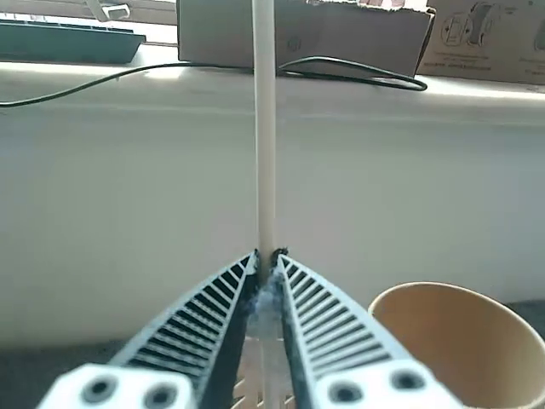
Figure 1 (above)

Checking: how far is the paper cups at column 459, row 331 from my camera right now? approx. 19.7 cm
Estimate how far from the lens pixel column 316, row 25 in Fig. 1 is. approx. 26.4 cm
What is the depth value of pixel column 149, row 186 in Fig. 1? approx. 31.6 cm
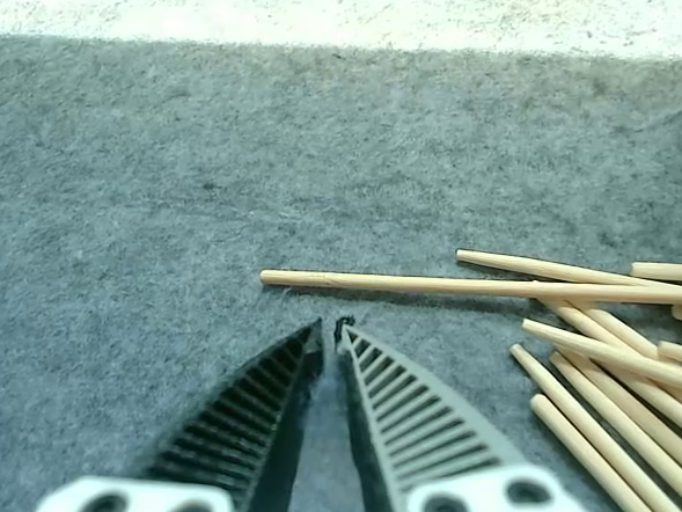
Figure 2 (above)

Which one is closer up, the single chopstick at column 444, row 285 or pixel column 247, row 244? the single chopstick at column 444, row 285
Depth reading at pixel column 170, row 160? approx. 24.5 cm
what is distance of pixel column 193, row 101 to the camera approx. 26.1 cm
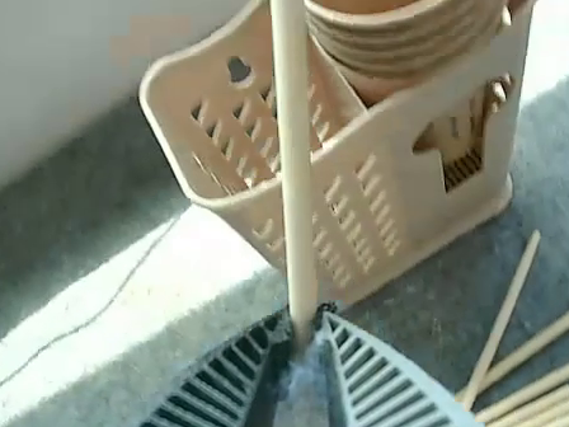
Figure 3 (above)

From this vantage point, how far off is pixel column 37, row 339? approx. 38.8 cm
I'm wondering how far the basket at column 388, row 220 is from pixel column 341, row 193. approx. 5.7 cm
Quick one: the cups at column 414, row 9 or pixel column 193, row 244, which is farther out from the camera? pixel column 193, row 244
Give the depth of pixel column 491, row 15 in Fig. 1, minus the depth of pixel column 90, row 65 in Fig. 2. 7.2 cm
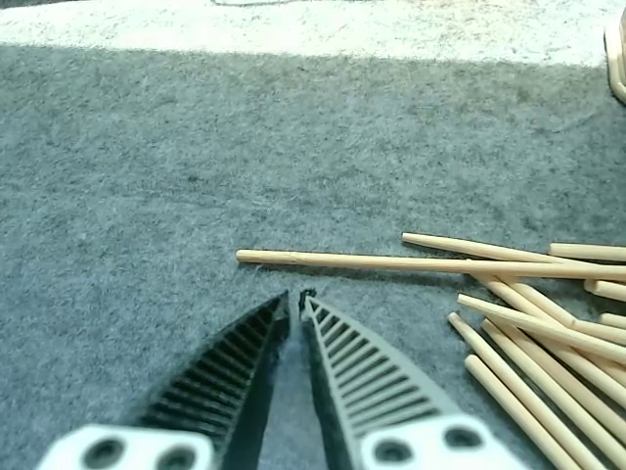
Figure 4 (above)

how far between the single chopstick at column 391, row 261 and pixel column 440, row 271 approx. 2.1 cm
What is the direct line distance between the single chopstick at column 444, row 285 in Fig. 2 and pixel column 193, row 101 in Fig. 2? approx. 16.0 cm
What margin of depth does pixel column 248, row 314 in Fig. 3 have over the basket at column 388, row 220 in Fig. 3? approx. 7.0 cm
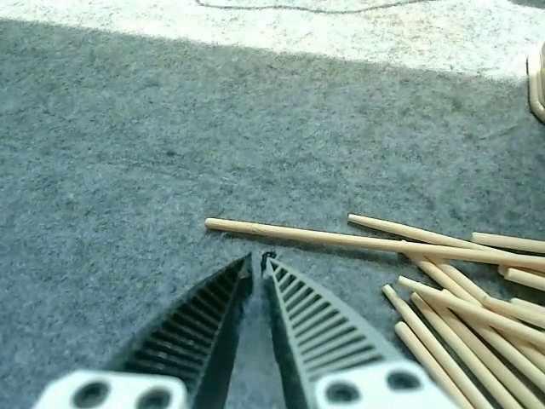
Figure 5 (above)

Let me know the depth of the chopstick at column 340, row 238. approx. 18.9 cm
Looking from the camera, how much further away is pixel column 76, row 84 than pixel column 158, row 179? approx. 4.8 cm
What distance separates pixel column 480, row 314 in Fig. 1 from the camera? approx. 18.8 cm
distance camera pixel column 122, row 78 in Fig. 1 approx. 24.8 cm
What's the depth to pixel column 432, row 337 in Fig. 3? approx. 31.7 cm
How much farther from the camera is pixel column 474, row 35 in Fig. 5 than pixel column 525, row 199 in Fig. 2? 5.9 cm
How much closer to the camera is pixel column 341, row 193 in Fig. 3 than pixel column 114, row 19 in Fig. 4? 8.0 cm
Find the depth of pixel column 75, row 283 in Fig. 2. approx. 22.1 cm
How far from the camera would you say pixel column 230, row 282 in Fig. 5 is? approx. 11.9 cm
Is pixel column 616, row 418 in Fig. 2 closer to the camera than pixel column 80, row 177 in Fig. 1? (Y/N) Y
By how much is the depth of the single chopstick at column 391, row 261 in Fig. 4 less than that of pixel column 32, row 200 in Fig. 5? 4.1 cm
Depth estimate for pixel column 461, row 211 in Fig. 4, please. approx. 20.0 cm
